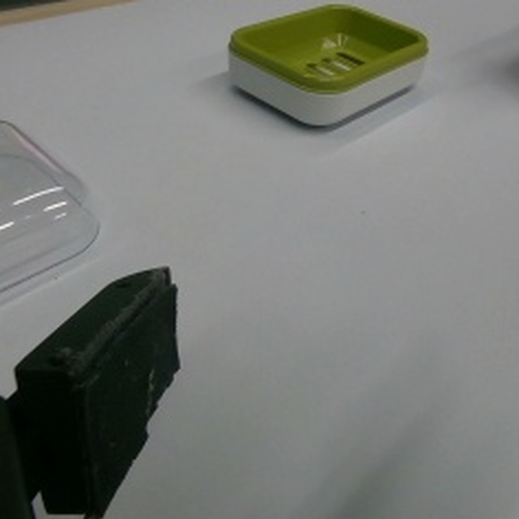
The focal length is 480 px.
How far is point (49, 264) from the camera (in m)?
0.21
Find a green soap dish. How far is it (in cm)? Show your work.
Position in the image: (326, 60)
Endpoints: (238, 87), (426, 40)
Size in pixels = √((426 − 238)² + (87 − 40)²) = 194 px
Physical size ≈ 13.8 cm
Depth = focal length × physical size / size in pixels = 480 × 13.8 / 194 = 34.1 cm
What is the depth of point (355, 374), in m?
0.19
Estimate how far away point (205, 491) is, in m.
0.15
